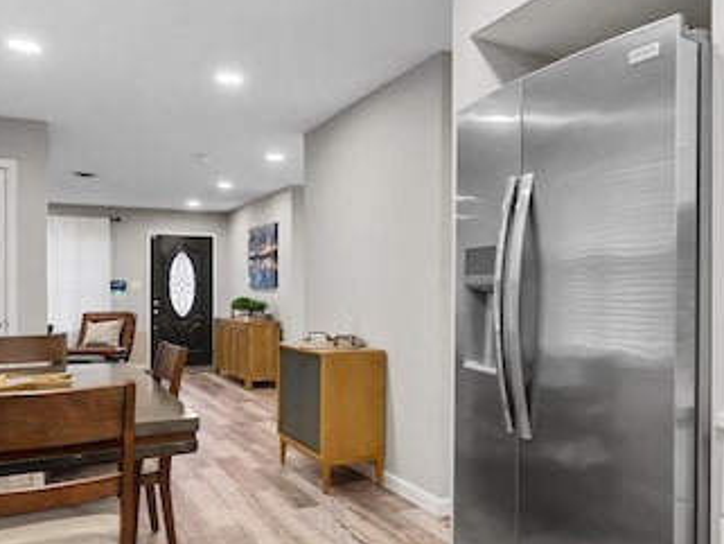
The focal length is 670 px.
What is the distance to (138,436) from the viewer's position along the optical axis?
2.09 meters

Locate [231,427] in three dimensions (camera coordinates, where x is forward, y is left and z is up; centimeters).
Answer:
(588, 110, -134)

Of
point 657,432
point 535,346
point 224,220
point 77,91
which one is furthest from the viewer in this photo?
point 224,220

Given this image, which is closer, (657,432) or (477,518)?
(657,432)

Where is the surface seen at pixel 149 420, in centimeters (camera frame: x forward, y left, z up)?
(214, 64, -46)

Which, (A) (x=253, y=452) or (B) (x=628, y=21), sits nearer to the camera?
(B) (x=628, y=21)

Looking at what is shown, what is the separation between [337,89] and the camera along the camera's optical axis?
4323 mm

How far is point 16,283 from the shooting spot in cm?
536

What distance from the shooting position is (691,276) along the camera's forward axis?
144cm

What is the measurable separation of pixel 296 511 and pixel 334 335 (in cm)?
153

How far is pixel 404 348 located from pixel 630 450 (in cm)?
240

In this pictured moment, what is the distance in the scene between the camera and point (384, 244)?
166 inches

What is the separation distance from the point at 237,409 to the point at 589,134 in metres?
5.64

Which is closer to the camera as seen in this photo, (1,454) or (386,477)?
(1,454)

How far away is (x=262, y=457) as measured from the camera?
483cm

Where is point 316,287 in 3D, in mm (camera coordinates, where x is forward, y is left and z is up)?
(5291, 331, -125)

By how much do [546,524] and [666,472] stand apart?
0.47 meters

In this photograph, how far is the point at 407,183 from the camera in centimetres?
393

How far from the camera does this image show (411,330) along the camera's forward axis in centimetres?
384

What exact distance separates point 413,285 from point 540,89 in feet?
6.76

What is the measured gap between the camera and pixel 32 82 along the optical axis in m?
4.36

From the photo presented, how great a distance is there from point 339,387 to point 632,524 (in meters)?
2.55

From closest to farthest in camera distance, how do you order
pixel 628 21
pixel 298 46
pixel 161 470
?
pixel 628 21 < pixel 161 470 < pixel 298 46
